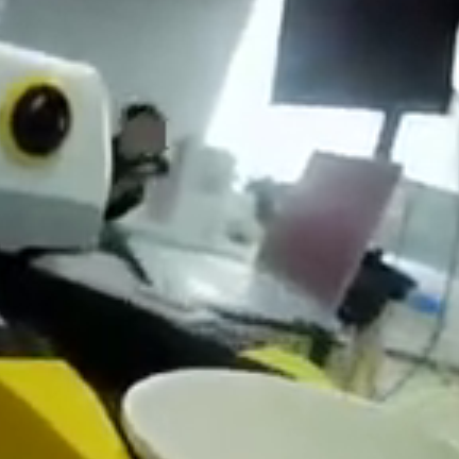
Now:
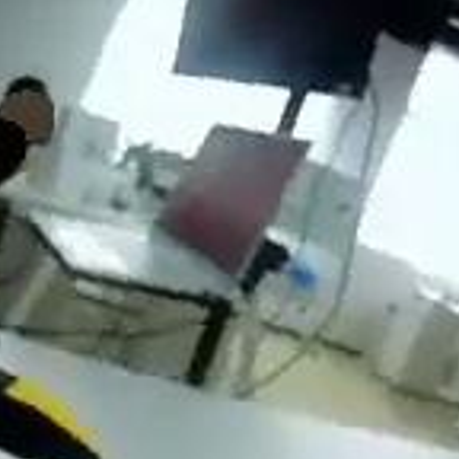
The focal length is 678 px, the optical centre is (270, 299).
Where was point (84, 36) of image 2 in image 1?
[200, 72]
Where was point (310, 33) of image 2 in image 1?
[394, 52]
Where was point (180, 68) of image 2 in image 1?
[278, 96]
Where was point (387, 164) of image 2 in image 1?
out of view
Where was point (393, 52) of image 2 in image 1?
out of view
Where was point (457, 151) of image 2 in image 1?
out of view
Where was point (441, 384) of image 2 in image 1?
out of view
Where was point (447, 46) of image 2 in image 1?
out of view
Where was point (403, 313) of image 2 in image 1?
out of view
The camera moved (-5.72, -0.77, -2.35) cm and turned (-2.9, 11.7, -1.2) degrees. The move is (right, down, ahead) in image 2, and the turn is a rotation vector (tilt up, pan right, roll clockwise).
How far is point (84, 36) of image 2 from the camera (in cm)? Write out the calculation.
In image 1: (200, 72)
Lens distortion: too large to triangulate
Estimated depth ≈ 449.7 cm
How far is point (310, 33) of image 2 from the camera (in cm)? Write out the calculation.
In image 1: (394, 52)
Lens distortion: too large to triangulate
Estimated depth ≈ 88.4 cm
